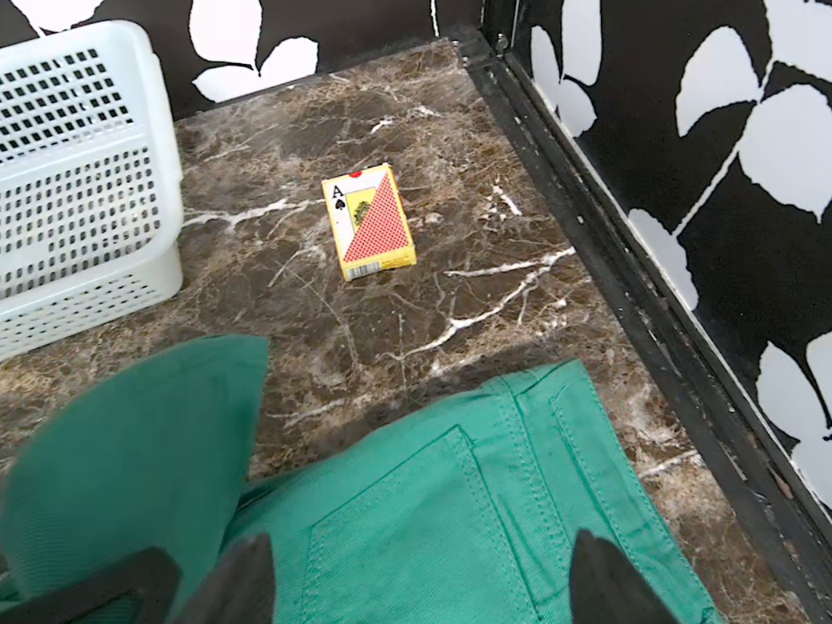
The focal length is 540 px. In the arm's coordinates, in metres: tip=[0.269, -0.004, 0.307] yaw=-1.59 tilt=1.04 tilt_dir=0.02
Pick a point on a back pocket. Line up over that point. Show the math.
Back pocket: pixel (402, 601)
Spot straight below the gripper: (447, 603)
Offset right in the image ≈ -0.027 m
Offset up in the image ≈ 0.001 m
Image right, in the arm's axes = (cos(yaw), sin(yaw)) = (cos(-1.59), sin(-1.59)) = (-0.019, -1.000)
Image up, in the arm's axes = (-sin(yaw), cos(yaw)) = (1.000, -0.019)
Move = offset right * image right + offset up * image up = -0.027 * (-0.019, -1.000) + 0.001 * (1.000, -0.019) = (0.002, 0.027) m
Goal = tip + move = (0.269, -0.004) + (0.002, 0.027) = (0.271, 0.023) m
Length of the move = sqrt(0.002^2 + 0.027^2) = 0.027 m
Lined up to begin with (within 0.02 m)? 0.027 >= 0.02, so no
